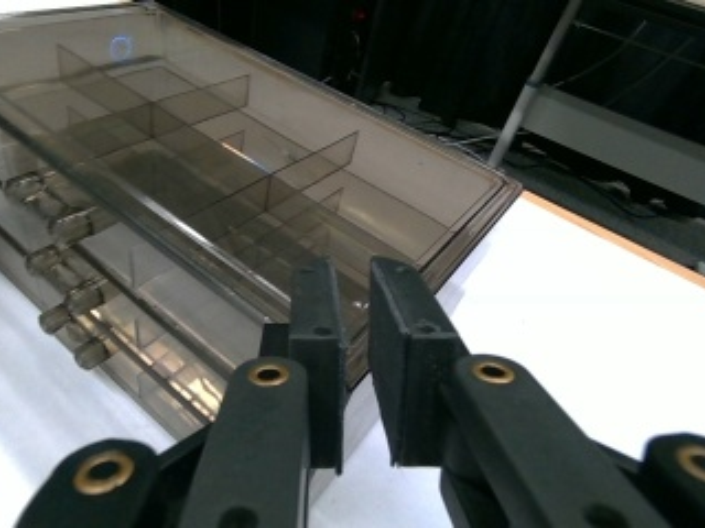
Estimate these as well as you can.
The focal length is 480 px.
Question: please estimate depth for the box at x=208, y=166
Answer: 21.5 centimetres

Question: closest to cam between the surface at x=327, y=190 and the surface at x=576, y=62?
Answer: the surface at x=327, y=190

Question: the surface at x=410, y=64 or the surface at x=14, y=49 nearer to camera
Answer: the surface at x=14, y=49

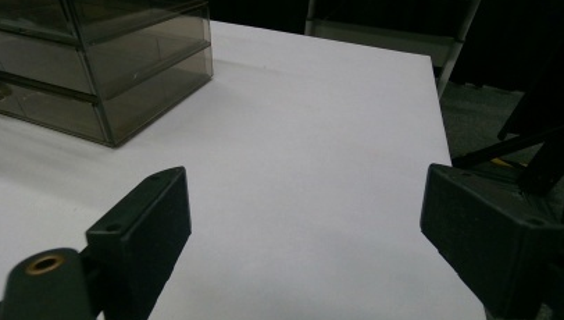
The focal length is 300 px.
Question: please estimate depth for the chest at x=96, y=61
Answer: 17.1 centimetres

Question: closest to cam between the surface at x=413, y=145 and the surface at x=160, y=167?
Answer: the surface at x=160, y=167

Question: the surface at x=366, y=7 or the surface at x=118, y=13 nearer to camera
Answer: the surface at x=118, y=13

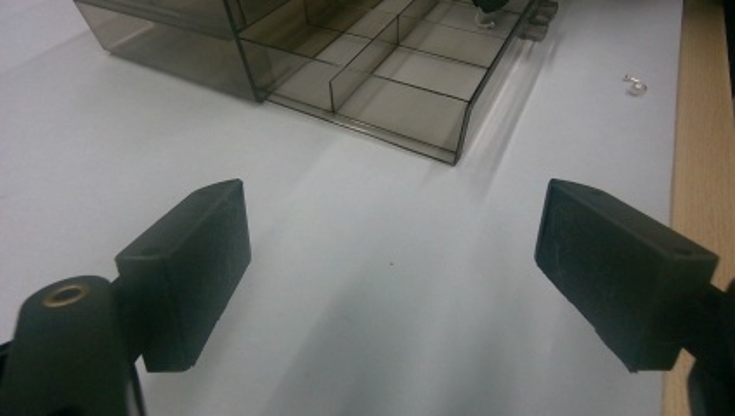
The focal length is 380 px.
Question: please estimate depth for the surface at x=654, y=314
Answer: 6.3 centimetres

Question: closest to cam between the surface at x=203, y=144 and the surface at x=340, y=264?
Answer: the surface at x=340, y=264

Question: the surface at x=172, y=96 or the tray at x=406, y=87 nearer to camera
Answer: the tray at x=406, y=87

